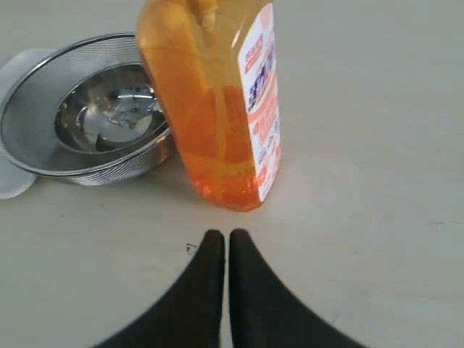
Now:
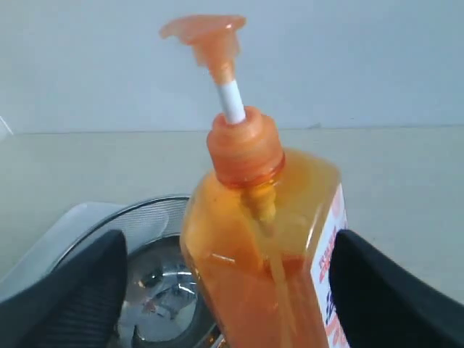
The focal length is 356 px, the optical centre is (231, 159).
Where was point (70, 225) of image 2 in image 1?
[21, 68]
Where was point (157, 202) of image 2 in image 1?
[111, 39]
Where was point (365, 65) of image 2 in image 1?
out of view
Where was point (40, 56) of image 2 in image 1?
out of view
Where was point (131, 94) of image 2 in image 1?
out of view
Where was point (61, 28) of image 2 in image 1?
out of view
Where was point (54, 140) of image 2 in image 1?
out of view
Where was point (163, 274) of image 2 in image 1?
[121, 96]
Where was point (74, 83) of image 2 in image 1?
out of view
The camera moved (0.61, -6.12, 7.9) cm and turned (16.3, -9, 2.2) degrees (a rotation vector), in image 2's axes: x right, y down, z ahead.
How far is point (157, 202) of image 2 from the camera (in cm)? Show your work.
In image 1: (111, 39)
Lens distortion: small
Without the rotation = (111, 39) rotated by (-16.3, 9, -2.2) degrees = (173, 150)
Parallax in y = 150 - 202 = -52 px
Pixels from centre = 150 - 159 = -9 px
Depth = (focal length · move down - pixels from centre · move ahead) / parallax = (356 · (-6.12) - (-9) · 7.9) / (-52) = (-2178.72 - (-71.1)) / (-52) = -2107.62 / (-52) = 40.5 cm
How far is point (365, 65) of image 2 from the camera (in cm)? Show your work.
In image 1: out of view, so can't triangulate
Estimated depth ≈ 48.2 cm
